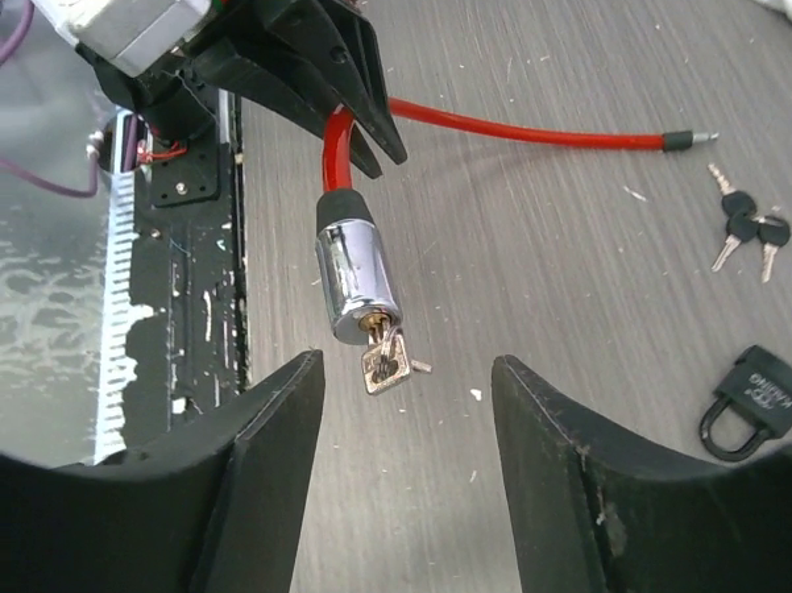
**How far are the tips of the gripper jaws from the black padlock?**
Estimated at 35.3 centimeters.

